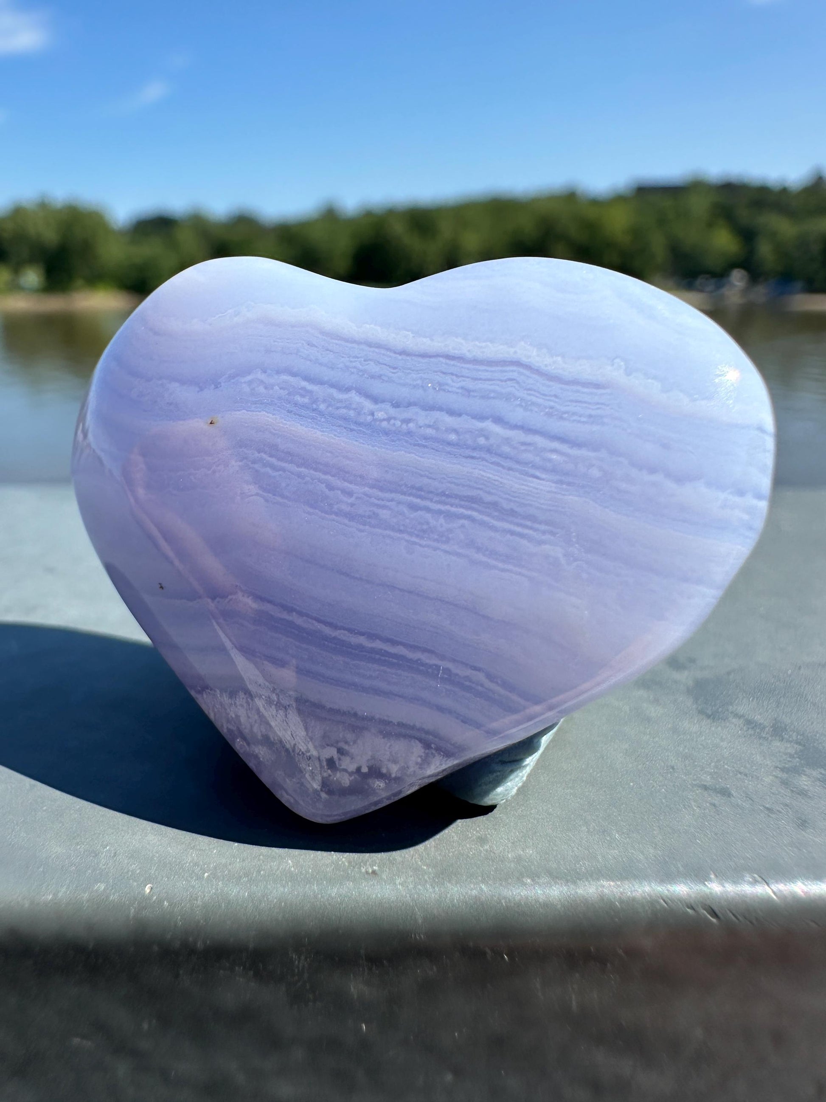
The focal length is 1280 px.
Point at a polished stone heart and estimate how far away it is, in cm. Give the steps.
Location: (415, 506)
Endpoints: (96, 539), (768, 467)
Span in the image = √((768 − 96)² + (539 − 467)²) = 676 px
True span ≈ 6.0 cm
Distance = focal length × true span / span in the image = 1280 × 6.0 / 676 = 11.4 cm
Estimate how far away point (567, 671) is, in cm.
11.1
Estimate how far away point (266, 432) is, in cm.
11.7
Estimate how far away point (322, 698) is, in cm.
11.6
